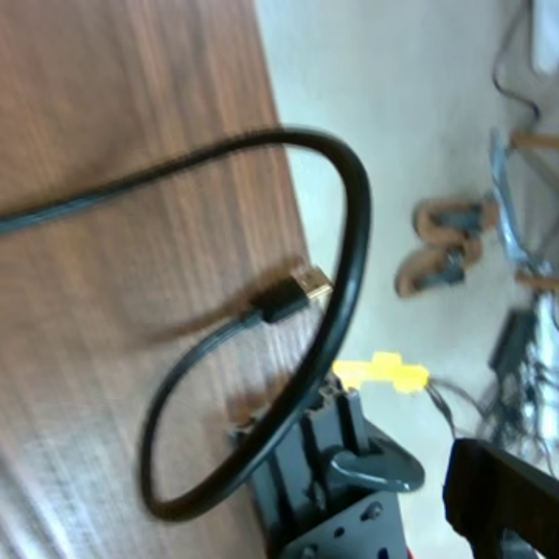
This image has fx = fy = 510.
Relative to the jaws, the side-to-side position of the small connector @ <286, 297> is 29 mm right.
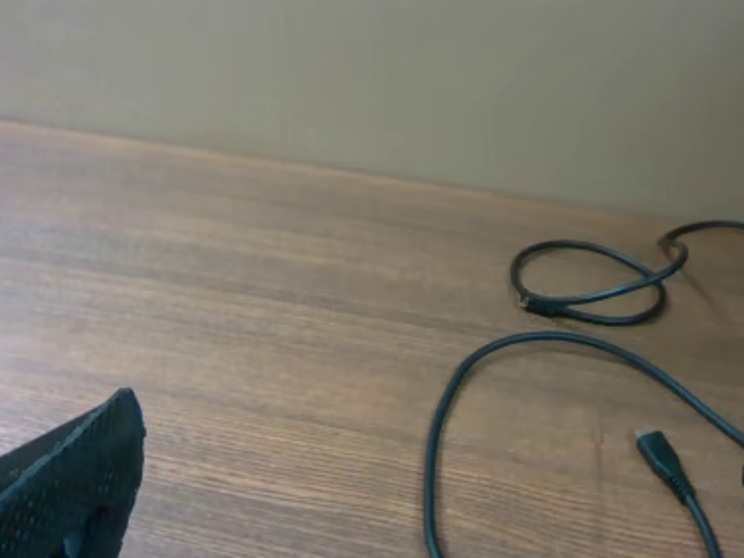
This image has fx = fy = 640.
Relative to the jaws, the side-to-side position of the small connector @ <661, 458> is 108 mm right.
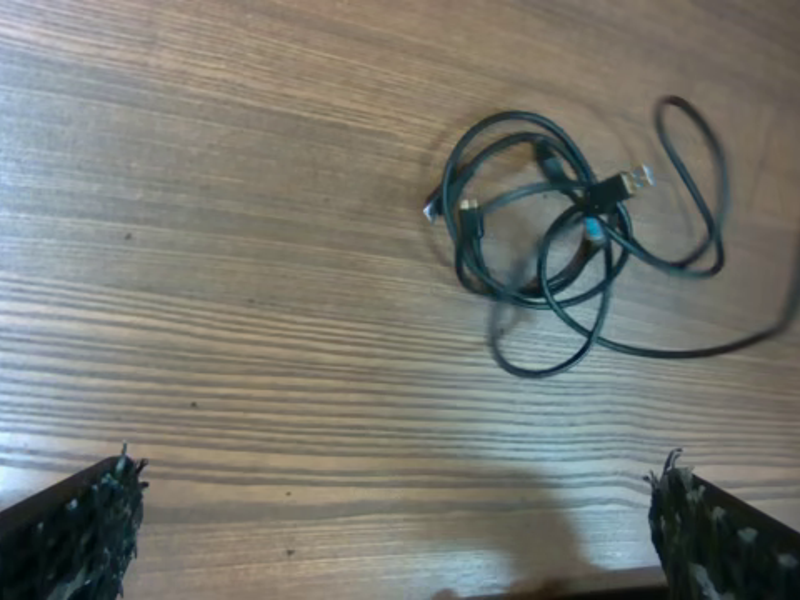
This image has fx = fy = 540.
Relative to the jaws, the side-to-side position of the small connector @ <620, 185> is 159 mm right.
